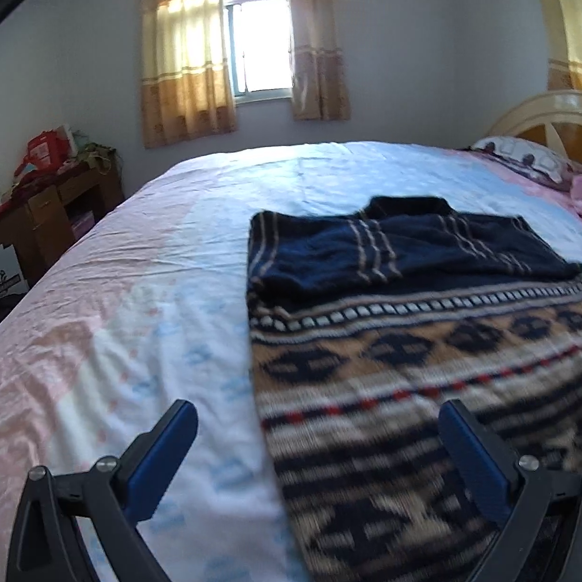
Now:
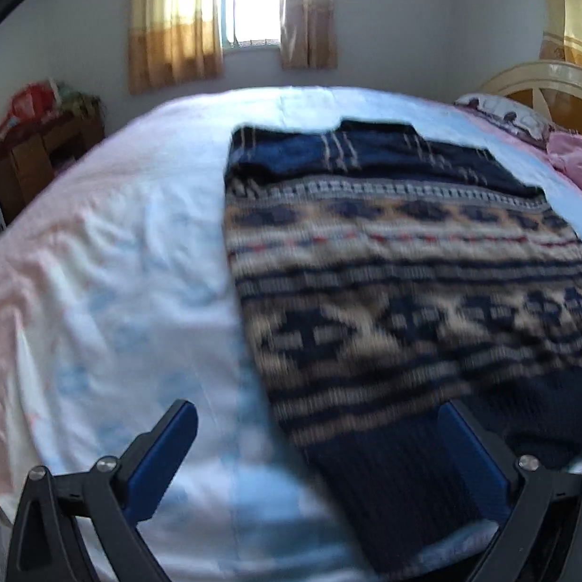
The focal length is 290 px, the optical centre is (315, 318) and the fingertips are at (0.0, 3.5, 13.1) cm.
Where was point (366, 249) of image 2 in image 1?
[418, 413]
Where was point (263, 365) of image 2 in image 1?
[314, 566]
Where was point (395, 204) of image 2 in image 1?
[445, 333]
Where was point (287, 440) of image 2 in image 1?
out of view
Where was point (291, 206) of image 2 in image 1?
[329, 348]
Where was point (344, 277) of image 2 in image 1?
[396, 456]
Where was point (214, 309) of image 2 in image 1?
[252, 495]
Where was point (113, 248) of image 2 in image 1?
[126, 388]
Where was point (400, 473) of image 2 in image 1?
out of view
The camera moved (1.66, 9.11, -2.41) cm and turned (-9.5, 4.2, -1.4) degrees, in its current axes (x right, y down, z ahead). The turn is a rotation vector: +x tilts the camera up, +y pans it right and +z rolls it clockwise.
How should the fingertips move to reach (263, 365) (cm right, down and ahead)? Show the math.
Match in image 1: (314, 566)
Lens distortion: too large to triangulate
Estimated depth ≈ 16.9 cm
Right of the camera = (x - centre x) * depth / focal length = (263 - 315) * 16.9 / 290 = -3.0 cm
Down from the camera = (y - centre y) * depth / focal length = (365 - 318) * 16.9 / 290 = 2.7 cm
Offset = (right, down, depth) - fingertips = (-3.0, 2.7, 16.9) - (0.0, 3.5, 13.1) = (-3.0, -0.8, 3.8) cm
Is that point where the fingertips would close? no
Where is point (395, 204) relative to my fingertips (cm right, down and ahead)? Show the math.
Match in image 1: (445, 333)
Lens distortion: too large to triangulate
Estimated depth ≈ 27.2 cm
Right of the camera ≈ 8.1 cm
Down from the camera ≈ -11.7 cm
Offset = (right, down, depth) - fingertips = (8.1, -11.7, 27.2) - (0.0, 3.5, 13.1) = (8.1, -15.2, 14.1) cm
Is that point where the fingertips would close? no
